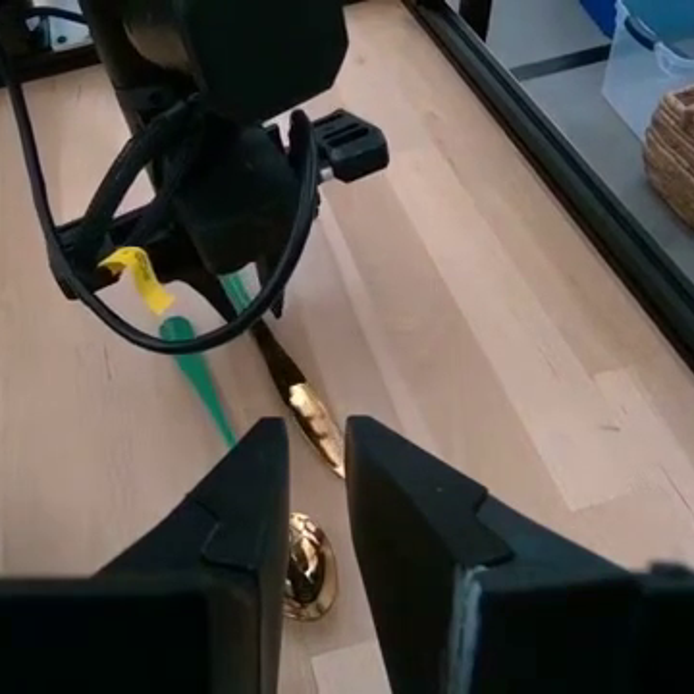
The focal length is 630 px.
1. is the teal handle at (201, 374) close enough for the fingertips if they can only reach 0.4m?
Yes.
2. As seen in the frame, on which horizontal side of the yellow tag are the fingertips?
Right.
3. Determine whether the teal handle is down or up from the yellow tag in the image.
Down.
